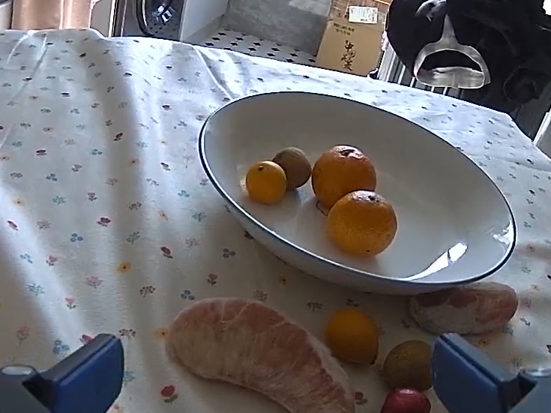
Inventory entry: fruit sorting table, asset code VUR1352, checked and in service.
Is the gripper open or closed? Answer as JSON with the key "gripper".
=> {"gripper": "open"}
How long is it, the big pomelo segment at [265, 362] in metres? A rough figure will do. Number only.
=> 0.09
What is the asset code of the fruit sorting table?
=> The asset code of the fruit sorting table is VUR1352.
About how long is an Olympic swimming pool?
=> 50 metres
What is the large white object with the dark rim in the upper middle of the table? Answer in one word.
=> Bowl
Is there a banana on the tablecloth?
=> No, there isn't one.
